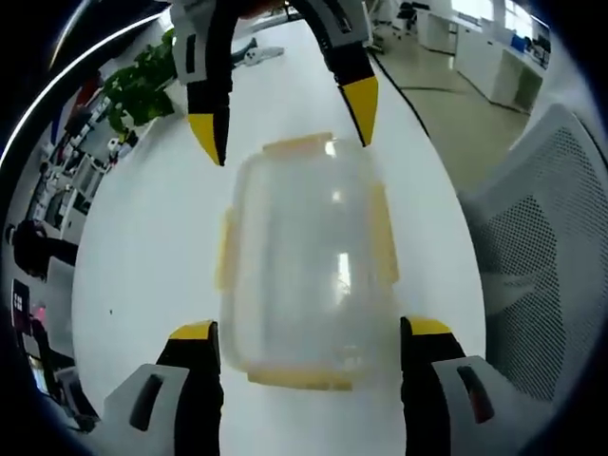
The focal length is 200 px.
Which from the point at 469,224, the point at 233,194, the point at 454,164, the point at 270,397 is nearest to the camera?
the point at 270,397

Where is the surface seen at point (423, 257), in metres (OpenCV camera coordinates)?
(0.109, 0.027, 0.170)

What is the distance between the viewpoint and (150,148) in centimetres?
42.1

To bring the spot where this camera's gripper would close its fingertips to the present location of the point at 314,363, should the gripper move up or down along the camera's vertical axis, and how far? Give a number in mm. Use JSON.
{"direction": "down", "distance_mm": 70}

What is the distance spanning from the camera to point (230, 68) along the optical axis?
3.97 inches

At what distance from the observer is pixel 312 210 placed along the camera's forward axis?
0.215m

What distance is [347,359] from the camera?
14.9 cm

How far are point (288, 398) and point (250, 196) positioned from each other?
235 mm

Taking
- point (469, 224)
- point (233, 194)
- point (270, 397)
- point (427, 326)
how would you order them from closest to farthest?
point (427, 326), point (270, 397), point (469, 224), point (233, 194)

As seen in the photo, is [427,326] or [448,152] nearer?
[427,326]

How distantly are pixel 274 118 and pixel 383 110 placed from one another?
0.590 feet

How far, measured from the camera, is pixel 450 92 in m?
1.277

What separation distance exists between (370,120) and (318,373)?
20.6 cm

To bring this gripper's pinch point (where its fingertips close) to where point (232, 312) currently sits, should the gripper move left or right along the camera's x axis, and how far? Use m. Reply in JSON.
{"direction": "left", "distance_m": 0.079}

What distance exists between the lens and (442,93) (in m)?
1.284

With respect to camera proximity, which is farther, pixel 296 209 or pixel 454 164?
pixel 454 164

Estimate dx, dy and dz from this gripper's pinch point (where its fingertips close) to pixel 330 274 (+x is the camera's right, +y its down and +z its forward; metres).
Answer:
(0.022, -0.009, 0.058)

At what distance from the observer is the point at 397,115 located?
0.812 ft

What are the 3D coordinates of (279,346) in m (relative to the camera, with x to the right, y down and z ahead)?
(-0.027, 0.109, 0.165)

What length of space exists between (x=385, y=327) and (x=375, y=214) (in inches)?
4.36

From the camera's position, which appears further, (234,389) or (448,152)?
(448,152)

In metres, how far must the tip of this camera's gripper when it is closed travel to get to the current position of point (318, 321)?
0.053

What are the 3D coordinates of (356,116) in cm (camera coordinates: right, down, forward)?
(3.0, -7.0, 10.9)

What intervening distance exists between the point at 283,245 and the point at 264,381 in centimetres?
14.5

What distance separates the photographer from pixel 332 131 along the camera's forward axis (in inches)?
10.17

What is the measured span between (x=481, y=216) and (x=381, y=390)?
0.209m

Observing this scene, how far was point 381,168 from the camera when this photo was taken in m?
0.218
